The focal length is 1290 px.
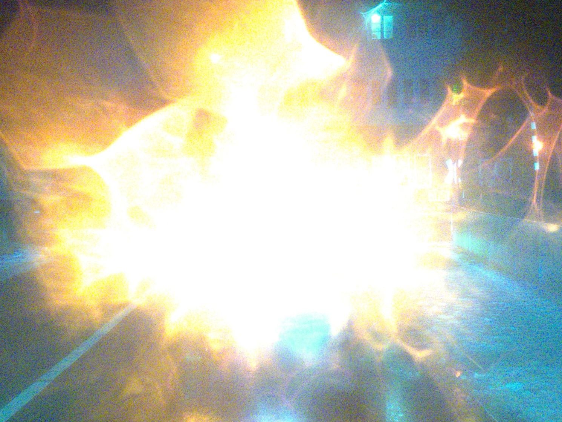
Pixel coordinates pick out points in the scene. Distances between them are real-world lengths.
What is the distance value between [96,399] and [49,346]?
3.01m

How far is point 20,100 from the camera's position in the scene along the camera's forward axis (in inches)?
3111

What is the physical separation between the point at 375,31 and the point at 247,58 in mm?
6293

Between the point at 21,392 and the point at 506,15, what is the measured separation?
16790mm

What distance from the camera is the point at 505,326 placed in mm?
13240

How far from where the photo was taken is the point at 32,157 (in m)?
63.2

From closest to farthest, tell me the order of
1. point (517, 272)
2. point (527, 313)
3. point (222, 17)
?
point (527, 313) < point (517, 272) < point (222, 17)

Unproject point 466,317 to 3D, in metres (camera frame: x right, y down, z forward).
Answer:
(2.03, 1.16, 14.14)

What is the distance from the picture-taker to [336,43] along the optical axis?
6120cm

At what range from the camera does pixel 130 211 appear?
2256 inches

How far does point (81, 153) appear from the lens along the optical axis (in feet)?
205

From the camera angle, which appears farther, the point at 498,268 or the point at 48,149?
the point at 48,149

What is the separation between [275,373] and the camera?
10.5 metres

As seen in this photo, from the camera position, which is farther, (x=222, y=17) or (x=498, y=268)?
(x=222, y=17)

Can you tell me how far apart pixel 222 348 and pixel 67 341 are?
2.64m

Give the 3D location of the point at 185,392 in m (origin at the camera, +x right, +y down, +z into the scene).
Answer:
(-0.78, 1.47, 10.53)

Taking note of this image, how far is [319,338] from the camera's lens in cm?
1051

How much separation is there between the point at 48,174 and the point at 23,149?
1.78m

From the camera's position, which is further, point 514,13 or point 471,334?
point 514,13

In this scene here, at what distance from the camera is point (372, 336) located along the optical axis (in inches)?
416

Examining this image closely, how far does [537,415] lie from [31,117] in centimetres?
7205

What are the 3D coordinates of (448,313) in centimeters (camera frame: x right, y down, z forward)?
(190, 115, 1459)

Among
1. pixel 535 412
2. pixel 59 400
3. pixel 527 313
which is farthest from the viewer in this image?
pixel 527 313
